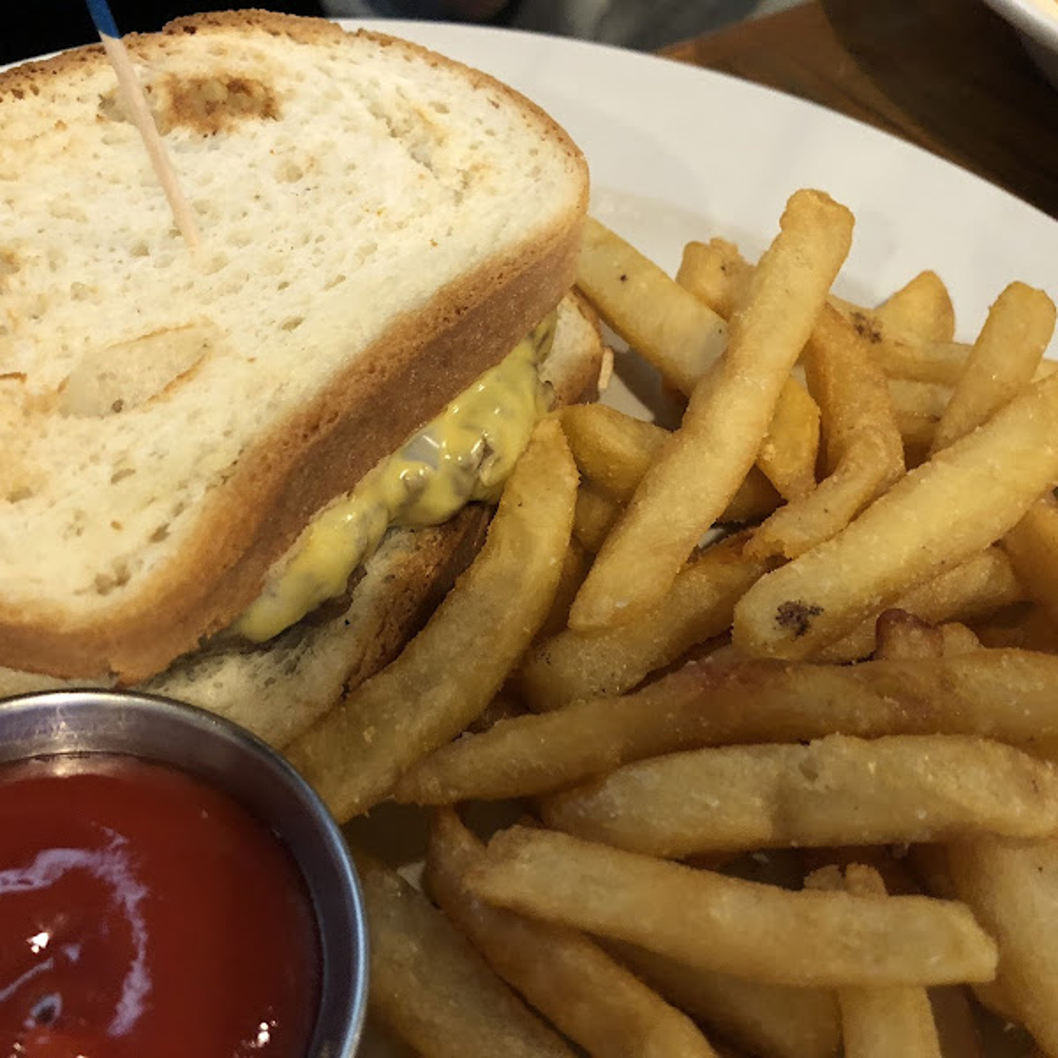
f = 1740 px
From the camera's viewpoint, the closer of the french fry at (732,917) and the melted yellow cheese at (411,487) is the french fry.
